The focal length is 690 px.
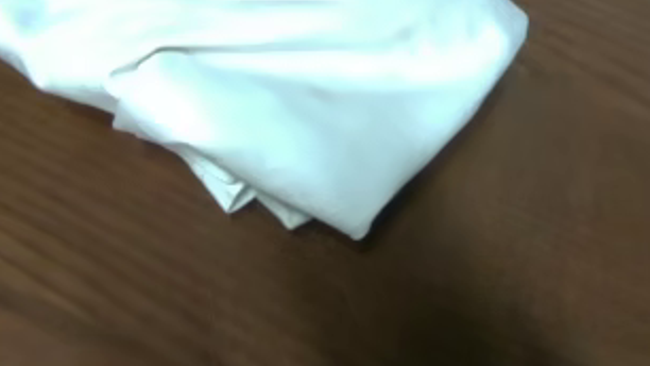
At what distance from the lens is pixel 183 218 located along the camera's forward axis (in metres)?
0.241

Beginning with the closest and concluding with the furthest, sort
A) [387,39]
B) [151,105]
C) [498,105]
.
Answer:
[151,105] < [387,39] < [498,105]

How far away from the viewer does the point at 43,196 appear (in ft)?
0.787

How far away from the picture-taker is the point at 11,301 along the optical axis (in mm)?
217

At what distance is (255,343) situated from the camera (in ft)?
0.712

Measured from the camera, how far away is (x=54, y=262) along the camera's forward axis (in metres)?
0.226

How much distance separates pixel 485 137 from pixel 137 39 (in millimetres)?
139

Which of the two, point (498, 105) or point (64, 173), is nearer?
point (64, 173)

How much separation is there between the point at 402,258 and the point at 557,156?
3.30 inches

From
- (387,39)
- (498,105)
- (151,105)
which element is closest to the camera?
(151,105)

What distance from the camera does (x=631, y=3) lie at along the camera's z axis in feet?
1.113

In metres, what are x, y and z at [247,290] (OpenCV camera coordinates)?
(-0.025, 0.035, 0.227)

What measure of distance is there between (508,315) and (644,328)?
0.158 ft

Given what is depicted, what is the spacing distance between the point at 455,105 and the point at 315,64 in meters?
0.050

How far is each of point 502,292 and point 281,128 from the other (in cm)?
9.6

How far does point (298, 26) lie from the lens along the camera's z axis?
0.766 feet

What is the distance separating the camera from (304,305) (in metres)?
0.226

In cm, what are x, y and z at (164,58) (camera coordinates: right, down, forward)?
(-4.9, -3.8, 21.3)

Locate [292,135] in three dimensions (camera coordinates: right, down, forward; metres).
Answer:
(-0.010, -0.015, 0.209)

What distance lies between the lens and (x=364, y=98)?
0.736 feet

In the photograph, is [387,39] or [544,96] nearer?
[387,39]

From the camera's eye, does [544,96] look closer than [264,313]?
No

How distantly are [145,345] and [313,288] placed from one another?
0.056 metres
